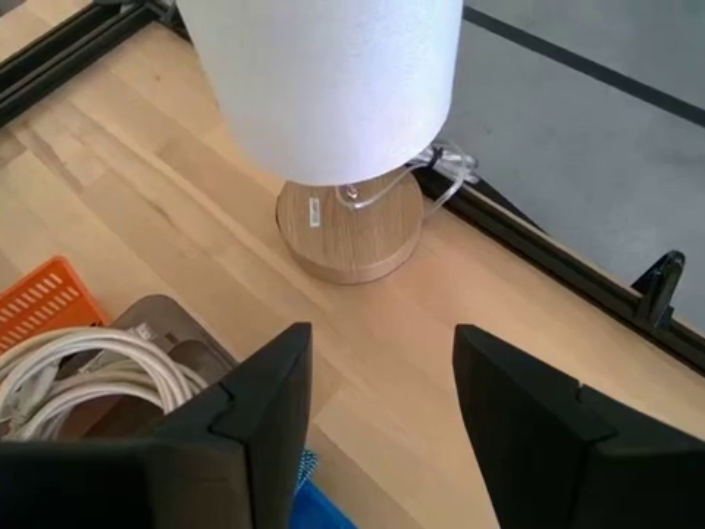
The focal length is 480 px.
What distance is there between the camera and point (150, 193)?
51.8 cm

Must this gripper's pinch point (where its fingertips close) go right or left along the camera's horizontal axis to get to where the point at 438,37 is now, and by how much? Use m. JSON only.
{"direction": "right", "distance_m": 0.035}

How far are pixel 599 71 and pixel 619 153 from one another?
14.28 inches

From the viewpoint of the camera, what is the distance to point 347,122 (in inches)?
10.05

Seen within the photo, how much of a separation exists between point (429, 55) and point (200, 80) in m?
0.431

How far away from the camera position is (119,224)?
0.503m

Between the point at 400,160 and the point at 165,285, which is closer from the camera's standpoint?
the point at 400,160

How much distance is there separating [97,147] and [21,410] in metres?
0.354

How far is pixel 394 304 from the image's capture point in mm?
444

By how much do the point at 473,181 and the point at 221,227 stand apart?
10.33 inches

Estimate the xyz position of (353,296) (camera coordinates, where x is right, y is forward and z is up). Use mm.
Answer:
(0, 451, -30)

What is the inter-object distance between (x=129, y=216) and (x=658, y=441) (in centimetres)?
53.1

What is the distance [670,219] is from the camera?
139.8cm

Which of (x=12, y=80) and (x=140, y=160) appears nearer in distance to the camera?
(x=140, y=160)

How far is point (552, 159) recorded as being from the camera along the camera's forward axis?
1517 mm

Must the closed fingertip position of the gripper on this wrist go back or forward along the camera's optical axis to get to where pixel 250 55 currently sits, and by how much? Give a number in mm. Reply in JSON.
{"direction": "forward", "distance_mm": 112}

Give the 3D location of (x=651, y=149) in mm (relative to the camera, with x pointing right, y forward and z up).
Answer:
(942, 1511, 364)

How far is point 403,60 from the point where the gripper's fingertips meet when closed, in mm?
175

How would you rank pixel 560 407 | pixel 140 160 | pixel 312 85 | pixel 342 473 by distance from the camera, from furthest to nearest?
pixel 140 160 > pixel 342 473 > pixel 312 85 > pixel 560 407

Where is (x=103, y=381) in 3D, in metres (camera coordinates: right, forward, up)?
(-0.176, 0.332, -0.082)

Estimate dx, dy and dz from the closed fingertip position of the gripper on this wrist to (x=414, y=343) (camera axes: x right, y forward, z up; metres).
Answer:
(0.047, 0.318, -0.052)

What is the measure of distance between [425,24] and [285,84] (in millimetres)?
73

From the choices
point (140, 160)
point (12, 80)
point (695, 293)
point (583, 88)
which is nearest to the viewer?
point (140, 160)

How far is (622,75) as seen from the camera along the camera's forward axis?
1653 mm

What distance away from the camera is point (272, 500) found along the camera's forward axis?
0.071 metres

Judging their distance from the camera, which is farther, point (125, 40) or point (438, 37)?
point (125, 40)

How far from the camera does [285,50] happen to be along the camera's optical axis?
0.216m
